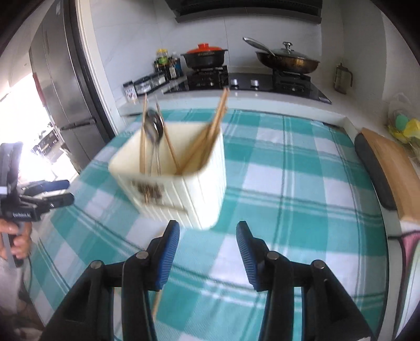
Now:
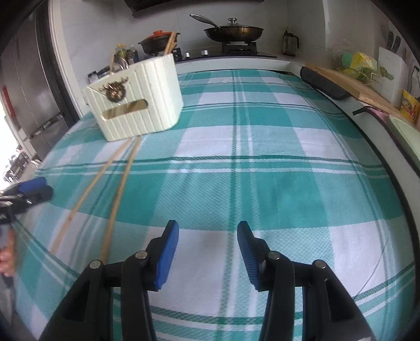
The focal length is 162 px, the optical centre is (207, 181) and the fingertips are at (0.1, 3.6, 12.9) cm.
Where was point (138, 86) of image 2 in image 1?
[177, 196]
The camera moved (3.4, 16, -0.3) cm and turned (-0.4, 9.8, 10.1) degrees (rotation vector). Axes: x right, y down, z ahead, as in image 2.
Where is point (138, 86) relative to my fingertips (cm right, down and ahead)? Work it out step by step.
Same point in image 1: (177, 196)
Lens distortion: too large to triangulate
Depth by eye ≈ 18.3 cm
Right of the camera ≈ -9.6 cm
Down from the camera ≈ -13.2 cm
From the fingertips = (right, down, depth) - fingertips = (-9.6, -13.2, 18.3) - (0.1, 3.6, 12.9) = (-9.7, -16.8, 5.4) cm
Between the fingers? no
